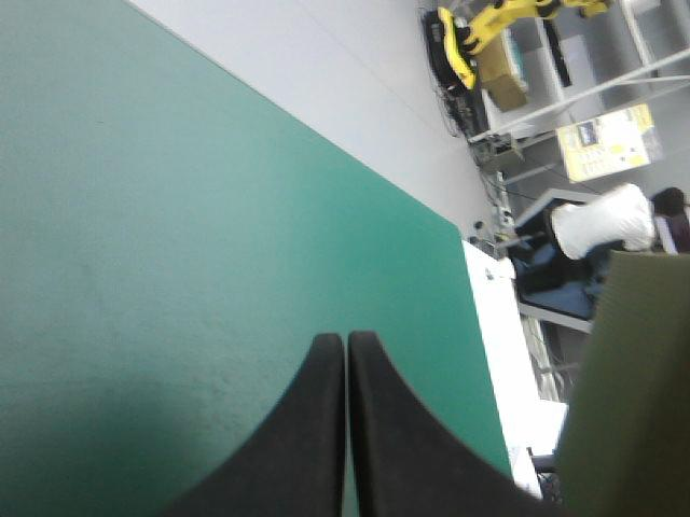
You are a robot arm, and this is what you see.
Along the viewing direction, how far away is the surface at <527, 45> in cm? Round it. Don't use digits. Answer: one hundred ninety-one centimetres
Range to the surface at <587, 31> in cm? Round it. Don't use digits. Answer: one hundred ninety-seven centimetres
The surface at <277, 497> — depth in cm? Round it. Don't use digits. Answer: six centimetres
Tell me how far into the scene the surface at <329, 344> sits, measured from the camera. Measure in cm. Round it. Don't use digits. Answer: eleven centimetres
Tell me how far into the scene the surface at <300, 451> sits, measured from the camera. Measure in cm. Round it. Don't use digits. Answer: seven centimetres
